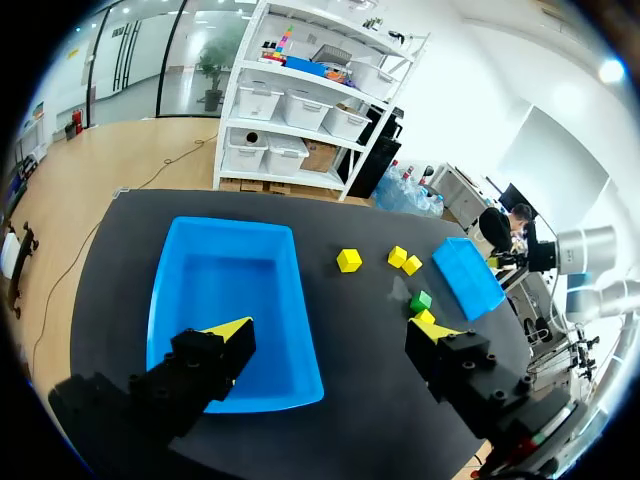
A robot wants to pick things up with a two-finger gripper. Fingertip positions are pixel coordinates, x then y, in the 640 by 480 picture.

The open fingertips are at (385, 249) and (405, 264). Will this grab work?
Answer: No

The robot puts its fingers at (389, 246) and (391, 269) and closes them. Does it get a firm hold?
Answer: Yes

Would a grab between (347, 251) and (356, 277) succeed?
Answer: Yes

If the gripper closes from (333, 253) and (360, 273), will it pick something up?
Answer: Yes

